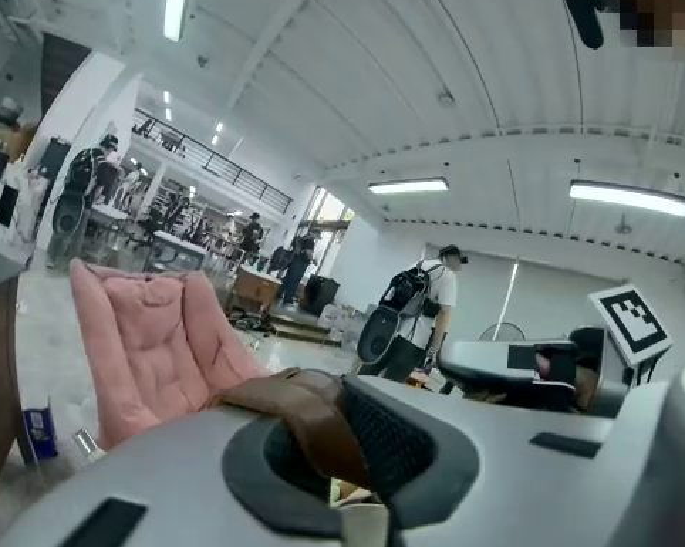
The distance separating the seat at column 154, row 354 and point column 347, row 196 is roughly 3.90 meters.
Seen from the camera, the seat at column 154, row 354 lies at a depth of 0.53 meters.
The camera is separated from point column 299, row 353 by 2.79 meters.
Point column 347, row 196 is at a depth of 3.95 meters.
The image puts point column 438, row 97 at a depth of 1.45 meters.
